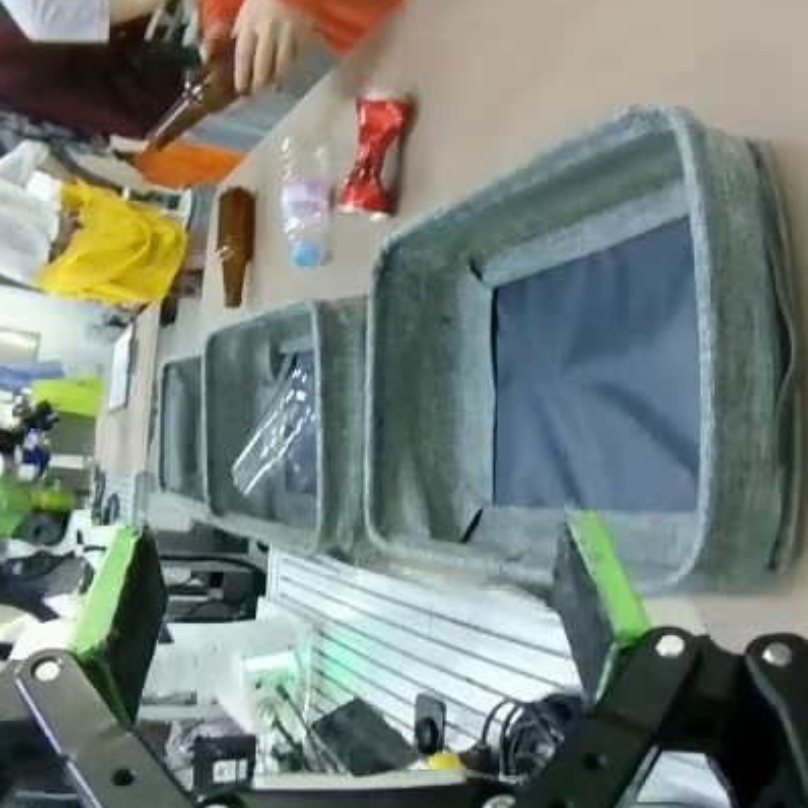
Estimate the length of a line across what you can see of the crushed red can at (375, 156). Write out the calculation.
Real size ≈ 11.8 cm
Opposite edges: (364, 214), (388, 94)
Apparent size = √((388 - 364)² + (214 - 94)²) = 122 px
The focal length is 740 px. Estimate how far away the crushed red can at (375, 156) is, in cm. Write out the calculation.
Distance from the camera = focal length · real size / apparent size = 740 · 11.8 / 122 = 71.6 cm
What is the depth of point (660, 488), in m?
0.37
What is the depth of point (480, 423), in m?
0.53
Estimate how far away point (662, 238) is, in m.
0.39
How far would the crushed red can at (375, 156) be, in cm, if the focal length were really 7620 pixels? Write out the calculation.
Distance from the camera = focal length · real size / apparent size = 7620 · 11.8 / 122 = 737.0 cm
